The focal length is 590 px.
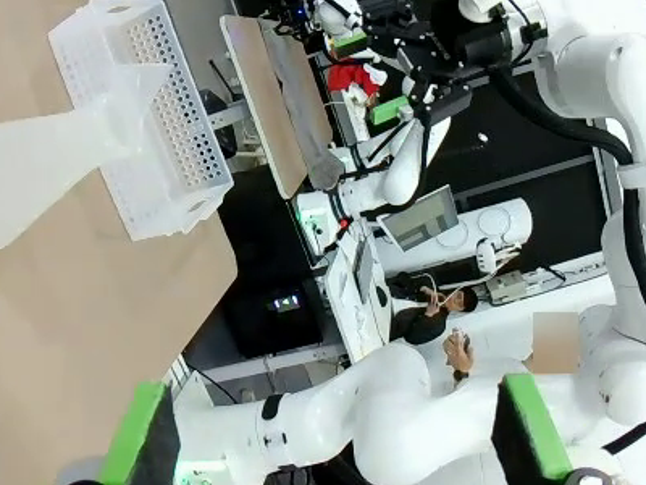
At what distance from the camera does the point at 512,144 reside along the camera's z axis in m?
4.69

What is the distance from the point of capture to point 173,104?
31.42 inches

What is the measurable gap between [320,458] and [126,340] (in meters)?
0.35

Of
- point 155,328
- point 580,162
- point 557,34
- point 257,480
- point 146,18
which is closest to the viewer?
point 557,34

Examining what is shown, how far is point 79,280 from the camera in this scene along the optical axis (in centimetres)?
55.4

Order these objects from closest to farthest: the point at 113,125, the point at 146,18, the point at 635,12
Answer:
the point at 113,125
the point at 146,18
the point at 635,12

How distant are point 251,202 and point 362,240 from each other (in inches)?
20.64

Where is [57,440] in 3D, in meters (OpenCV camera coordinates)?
(-0.232, 0.172, 0.453)

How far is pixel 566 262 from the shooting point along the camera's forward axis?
4851 millimetres

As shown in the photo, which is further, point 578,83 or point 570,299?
point 570,299

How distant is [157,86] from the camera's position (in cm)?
73.1

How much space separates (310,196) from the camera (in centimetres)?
195.7

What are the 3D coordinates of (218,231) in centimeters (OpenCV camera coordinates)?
(-16.7, -1.6, 92.4)

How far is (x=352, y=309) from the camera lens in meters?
2.08

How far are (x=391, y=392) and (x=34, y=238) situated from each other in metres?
0.48

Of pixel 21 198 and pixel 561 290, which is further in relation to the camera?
pixel 561 290

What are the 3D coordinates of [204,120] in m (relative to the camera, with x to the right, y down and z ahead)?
(-0.168, -0.171, 0.801)

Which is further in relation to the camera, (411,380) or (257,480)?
(257,480)

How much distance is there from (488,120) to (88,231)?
448.6cm

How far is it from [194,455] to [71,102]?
1.713 ft

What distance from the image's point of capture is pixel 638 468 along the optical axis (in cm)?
261.9

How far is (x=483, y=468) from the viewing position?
10.174 ft

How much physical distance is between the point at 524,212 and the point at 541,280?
0.81 meters
